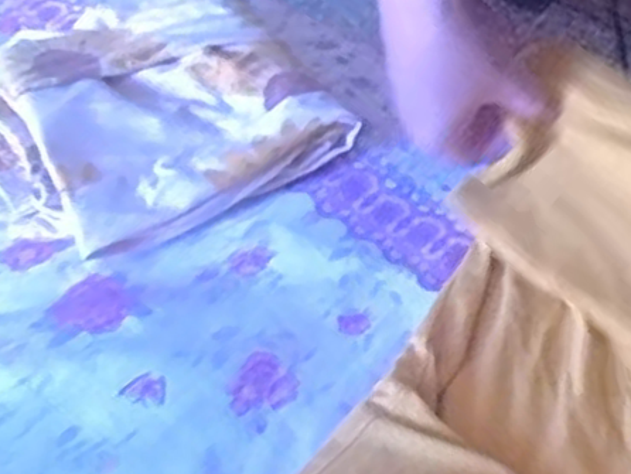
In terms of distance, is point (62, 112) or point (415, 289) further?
point (62, 112)

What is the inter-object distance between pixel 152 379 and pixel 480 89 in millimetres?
245

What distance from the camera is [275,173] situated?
23.40 inches

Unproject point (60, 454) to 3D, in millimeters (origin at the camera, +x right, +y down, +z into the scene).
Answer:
(-136, 116, 499)

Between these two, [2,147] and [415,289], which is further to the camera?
[2,147]

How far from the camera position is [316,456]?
1.571 ft

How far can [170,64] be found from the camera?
65.0 cm

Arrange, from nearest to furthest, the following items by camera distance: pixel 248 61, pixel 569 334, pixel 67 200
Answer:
pixel 569 334 → pixel 67 200 → pixel 248 61

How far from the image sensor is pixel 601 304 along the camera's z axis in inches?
19.84

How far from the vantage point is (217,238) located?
23.22 inches

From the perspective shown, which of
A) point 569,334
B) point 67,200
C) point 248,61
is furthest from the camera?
point 248,61

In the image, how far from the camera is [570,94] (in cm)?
54.1

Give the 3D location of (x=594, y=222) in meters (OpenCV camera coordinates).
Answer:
(0.162, -0.008, 0.519)

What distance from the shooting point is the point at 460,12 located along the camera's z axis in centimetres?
47.7

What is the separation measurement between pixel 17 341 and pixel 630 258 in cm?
35.6

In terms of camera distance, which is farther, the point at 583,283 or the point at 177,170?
the point at 177,170

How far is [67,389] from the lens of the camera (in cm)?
52.5

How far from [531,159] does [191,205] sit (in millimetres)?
213

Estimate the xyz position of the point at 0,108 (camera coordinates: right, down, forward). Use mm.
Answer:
(-219, -90, 654)

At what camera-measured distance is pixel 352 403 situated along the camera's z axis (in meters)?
0.502

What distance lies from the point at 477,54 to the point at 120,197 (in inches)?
9.24

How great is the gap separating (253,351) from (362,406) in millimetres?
78

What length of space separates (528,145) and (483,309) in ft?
0.343
